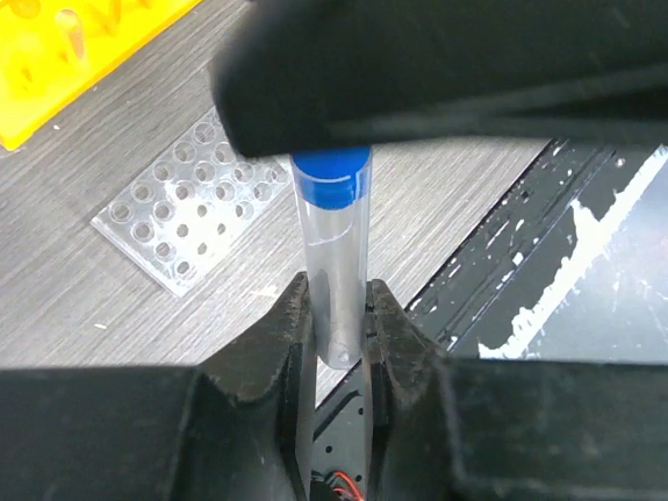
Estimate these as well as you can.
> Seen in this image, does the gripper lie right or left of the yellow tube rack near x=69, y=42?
right
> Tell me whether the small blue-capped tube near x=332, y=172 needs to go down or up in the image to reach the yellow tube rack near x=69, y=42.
up
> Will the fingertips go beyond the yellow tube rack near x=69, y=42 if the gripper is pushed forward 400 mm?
yep
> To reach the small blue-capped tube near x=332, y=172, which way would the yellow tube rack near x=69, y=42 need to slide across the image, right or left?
right
